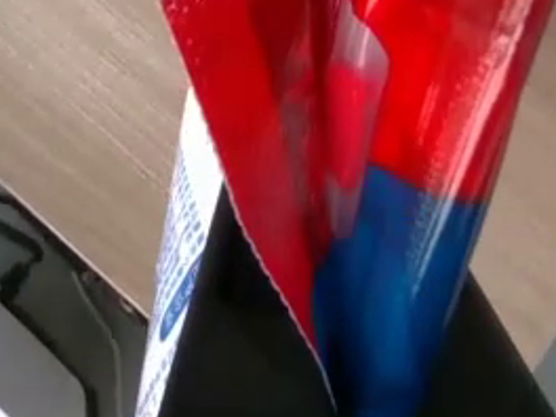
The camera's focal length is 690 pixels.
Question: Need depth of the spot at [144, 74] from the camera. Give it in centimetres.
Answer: 44.8 cm

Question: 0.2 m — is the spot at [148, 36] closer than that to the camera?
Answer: nope

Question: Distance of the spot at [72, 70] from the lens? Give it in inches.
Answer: 17.5 in

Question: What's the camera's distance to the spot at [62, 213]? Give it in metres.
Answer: 0.417 m

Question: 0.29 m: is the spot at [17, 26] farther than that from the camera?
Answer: yep

